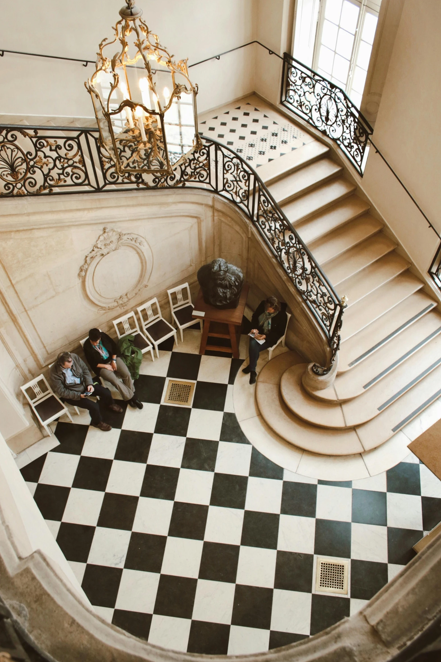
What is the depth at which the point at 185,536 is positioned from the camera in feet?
16.8

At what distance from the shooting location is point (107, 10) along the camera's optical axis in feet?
19.0

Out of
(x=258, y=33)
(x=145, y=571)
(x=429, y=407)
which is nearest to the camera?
(x=145, y=571)

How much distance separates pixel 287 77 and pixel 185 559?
22.9 ft

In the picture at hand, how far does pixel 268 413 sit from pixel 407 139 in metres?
3.87

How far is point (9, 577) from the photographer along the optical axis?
1821mm

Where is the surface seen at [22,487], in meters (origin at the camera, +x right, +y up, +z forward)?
(-1.51, -1.20, 3.55)

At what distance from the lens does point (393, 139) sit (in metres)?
6.05

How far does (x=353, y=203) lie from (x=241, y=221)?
6.26 ft

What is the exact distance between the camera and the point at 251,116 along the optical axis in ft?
24.9

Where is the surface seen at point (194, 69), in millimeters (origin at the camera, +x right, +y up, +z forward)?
(-387, 3922, 6959)

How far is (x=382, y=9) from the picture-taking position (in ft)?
18.6

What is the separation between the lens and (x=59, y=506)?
5.34 metres

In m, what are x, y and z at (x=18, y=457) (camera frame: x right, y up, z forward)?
(-2.48, -1.55, 5.71)

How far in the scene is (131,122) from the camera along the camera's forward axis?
3.23m

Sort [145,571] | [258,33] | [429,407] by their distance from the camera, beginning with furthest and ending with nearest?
1. [258,33]
2. [429,407]
3. [145,571]

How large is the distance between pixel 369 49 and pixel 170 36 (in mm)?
2748

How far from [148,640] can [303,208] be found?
5.51 meters

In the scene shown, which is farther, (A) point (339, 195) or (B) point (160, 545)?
(A) point (339, 195)

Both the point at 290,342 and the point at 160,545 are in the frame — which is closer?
the point at 160,545

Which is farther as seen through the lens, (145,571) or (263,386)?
(263,386)

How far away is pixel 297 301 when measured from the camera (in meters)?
5.96

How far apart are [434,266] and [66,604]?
238 inches
